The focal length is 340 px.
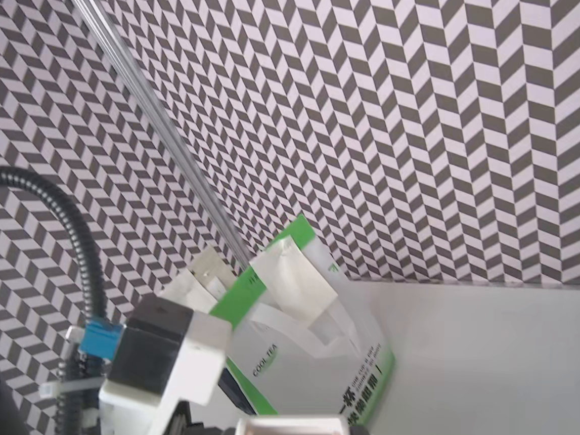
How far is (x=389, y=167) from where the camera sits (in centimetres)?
54.1

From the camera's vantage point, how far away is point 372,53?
0.462m

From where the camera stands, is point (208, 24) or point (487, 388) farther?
point (208, 24)

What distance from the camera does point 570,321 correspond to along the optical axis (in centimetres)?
46.6

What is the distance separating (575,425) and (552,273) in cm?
20.3

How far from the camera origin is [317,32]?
0.478 meters

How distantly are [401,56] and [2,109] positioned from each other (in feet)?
1.997

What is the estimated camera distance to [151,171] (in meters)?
0.733

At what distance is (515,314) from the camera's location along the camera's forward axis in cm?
50.5

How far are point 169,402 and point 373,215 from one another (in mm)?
514

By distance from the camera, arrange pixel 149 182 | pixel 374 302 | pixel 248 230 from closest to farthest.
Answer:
pixel 374 302 < pixel 149 182 < pixel 248 230

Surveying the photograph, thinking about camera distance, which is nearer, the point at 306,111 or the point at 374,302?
the point at 306,111

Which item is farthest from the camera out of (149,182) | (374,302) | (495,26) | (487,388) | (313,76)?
(149,182)

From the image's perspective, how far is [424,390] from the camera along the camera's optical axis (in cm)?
46.5

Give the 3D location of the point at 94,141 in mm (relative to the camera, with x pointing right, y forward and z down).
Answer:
(-377, 645, -134)

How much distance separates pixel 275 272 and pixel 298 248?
0.140 feet

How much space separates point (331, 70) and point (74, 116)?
0.471 meters

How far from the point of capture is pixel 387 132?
51.2cm

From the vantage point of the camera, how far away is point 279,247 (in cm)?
42.6

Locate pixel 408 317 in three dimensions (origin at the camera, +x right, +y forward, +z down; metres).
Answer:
(0.200, 0.576, 0.161)

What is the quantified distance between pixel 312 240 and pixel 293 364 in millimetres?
149

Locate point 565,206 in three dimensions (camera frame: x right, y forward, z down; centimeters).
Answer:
(34.8, 45.3, -1.2)

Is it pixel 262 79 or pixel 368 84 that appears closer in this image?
pixel 368 84
